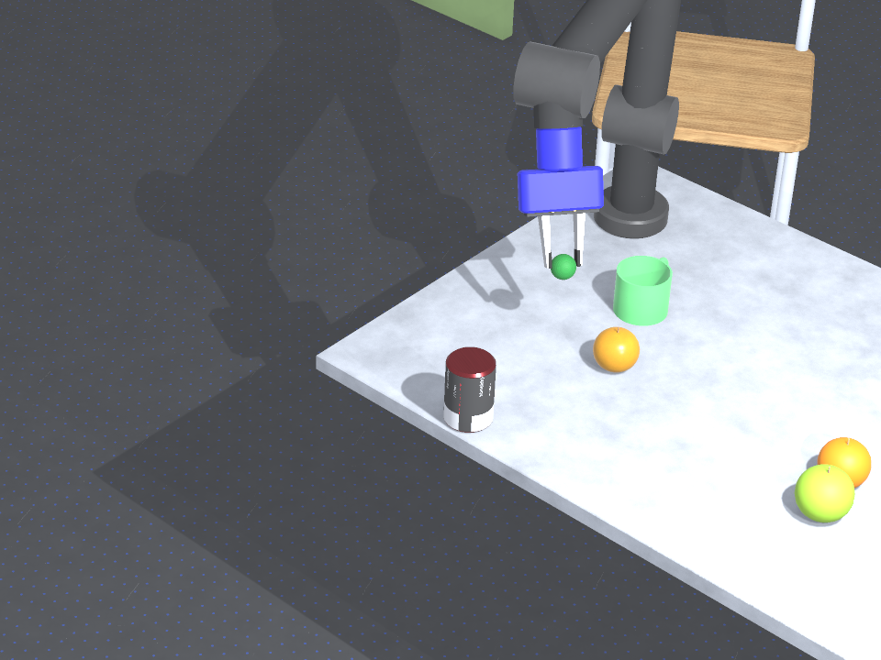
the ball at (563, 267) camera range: 3.15 m.
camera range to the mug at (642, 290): 3.28 m.
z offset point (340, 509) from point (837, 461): 0.96 m.
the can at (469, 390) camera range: 3.04 m.
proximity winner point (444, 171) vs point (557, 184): Point (557, 184).
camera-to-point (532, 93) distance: 3.10 m.
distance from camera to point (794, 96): 4.32 m.
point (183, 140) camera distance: 4.99 m.
